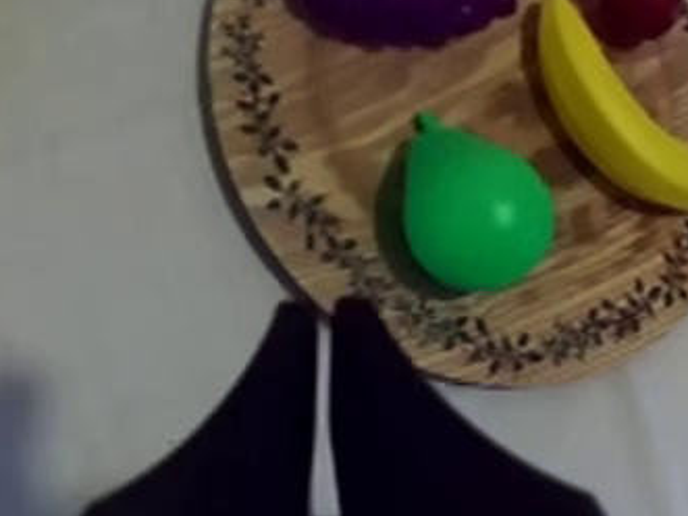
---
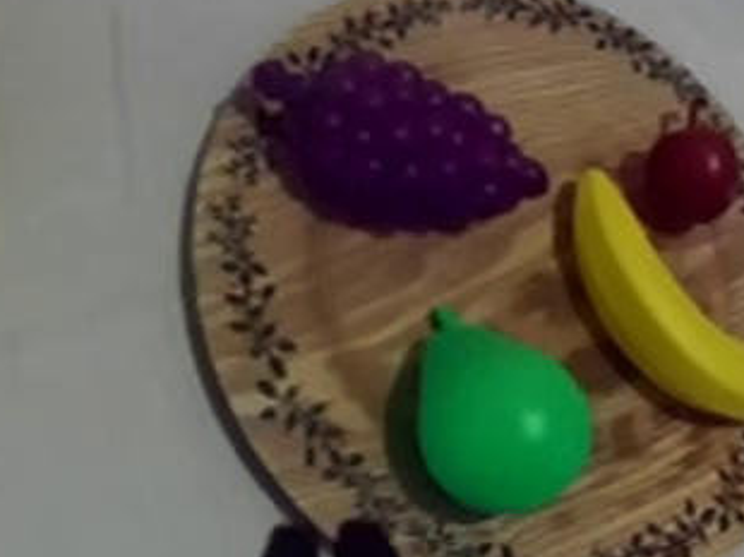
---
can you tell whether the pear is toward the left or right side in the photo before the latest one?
right
